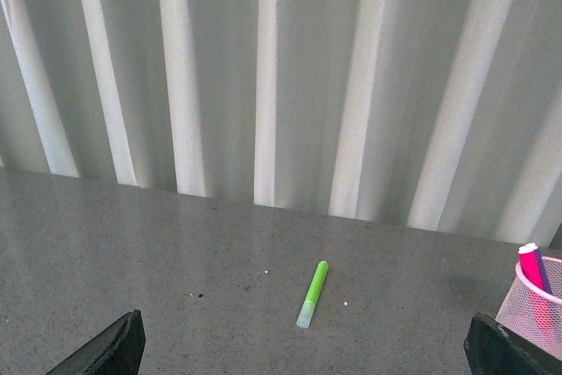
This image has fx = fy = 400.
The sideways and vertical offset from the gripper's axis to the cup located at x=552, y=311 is 29.1 centimetres to the right and 19.7 centimetres down.
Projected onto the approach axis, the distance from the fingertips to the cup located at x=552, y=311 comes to 24.4 centimetres.
